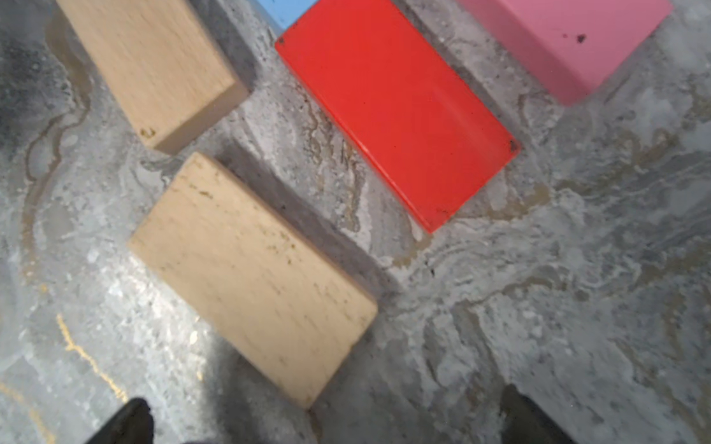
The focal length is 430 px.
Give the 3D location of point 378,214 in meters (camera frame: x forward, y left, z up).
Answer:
(0.119, -0.006, 0.003)

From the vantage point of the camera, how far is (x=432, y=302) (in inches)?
4.65

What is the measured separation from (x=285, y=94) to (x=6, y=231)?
8.7 cm

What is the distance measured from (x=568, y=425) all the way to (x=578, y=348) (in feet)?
0.060

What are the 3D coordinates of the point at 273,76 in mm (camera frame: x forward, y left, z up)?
(120, 24, 40)

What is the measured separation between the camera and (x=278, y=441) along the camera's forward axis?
11.7 centimetres

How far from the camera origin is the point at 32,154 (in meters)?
0.117

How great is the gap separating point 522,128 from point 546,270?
0.119 feet

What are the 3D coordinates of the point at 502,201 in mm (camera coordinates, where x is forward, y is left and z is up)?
(119, -40, 6)

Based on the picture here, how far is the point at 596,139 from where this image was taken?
11.9 cm

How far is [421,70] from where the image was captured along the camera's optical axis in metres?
0.105

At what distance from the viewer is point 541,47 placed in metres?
0.106

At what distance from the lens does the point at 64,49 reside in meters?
0.118

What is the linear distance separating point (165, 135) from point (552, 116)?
0.104 m

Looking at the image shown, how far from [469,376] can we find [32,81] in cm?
14.6

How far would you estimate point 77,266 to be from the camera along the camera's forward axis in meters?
0.117

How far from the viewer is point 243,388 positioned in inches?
4.62

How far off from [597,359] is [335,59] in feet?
0.325
